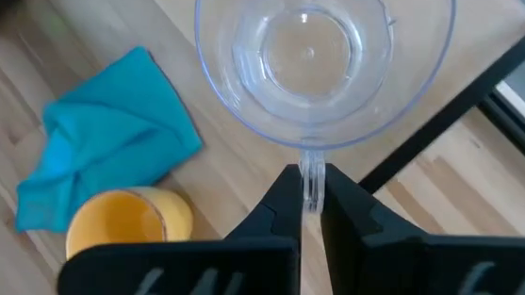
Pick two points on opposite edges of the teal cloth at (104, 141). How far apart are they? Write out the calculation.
Actual size ≈ 22.4 cm
Endpoints: (18, 198), (176, 94)
Size in the image = √((176 - 18)² + (198 - 94)²) = 189 px
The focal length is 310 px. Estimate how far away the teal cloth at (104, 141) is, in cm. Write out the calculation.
Distance from the camera = focal length · actual size / size in the image = 310 · 22.4 / 189 = 36.7 cm
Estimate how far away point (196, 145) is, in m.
0.35
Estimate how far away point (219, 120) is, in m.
0.36
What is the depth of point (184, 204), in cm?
33.7
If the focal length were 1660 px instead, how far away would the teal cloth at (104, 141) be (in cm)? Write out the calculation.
Distance from the camera = focal length · actual size / size in the image = 1660 · 22.4 / 189 = 196.7 cm
